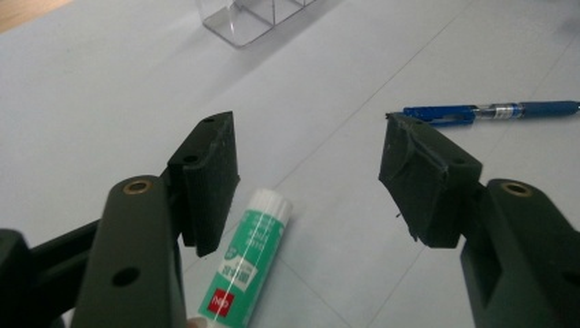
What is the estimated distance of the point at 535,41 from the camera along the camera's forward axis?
0.866ft

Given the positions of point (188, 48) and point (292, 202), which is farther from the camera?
point (188, 48)

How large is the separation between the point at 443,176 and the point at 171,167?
0.241 feet

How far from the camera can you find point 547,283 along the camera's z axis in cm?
5.2

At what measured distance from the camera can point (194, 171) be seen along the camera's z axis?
78 millimetres

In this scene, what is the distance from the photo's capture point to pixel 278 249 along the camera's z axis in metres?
0.176

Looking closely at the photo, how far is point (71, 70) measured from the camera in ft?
0.827

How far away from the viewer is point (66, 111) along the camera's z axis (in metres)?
0.229

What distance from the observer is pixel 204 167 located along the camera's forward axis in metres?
0.079

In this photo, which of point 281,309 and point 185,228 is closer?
point 185,228

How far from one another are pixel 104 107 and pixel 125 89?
0.022m

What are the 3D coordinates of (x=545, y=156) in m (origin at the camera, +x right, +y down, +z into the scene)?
(0.178, -0.005, 0.206)

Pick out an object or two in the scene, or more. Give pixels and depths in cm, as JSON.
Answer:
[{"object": "green-and-white glue stick", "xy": [249, 263], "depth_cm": 14.9}, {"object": "pen", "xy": [493, 111], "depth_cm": 21.4}]

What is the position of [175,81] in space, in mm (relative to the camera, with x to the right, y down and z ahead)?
(-94, -69, 244)

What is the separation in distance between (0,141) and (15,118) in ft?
0.070

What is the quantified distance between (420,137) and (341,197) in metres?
0.104

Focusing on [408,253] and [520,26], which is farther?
[520,26]

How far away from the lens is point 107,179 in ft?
0.656
